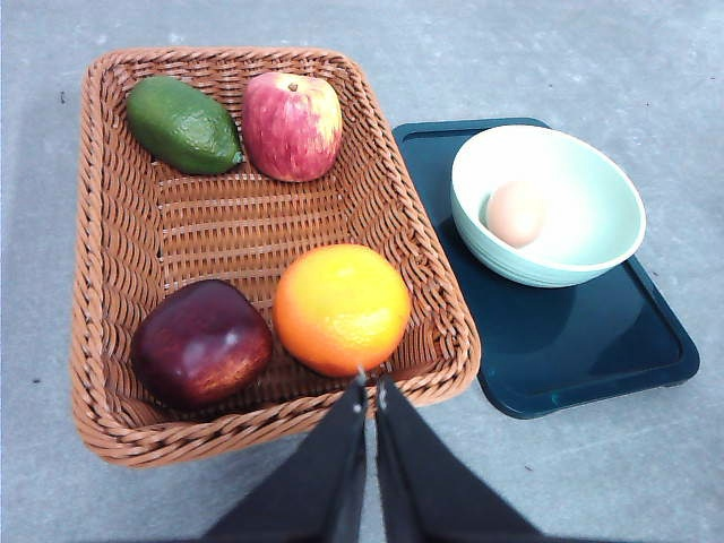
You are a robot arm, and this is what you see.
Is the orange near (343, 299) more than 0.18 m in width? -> No.
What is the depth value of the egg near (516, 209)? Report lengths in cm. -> Roughly 38.5 cm.
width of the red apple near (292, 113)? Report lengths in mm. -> Roughly 67 mm.
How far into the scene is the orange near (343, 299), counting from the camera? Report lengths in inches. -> Roughly 10.5 in.
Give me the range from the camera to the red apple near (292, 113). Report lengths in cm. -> Roughly 33.6 cm.
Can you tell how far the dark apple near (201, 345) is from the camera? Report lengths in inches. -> Roughly 9.6 in.
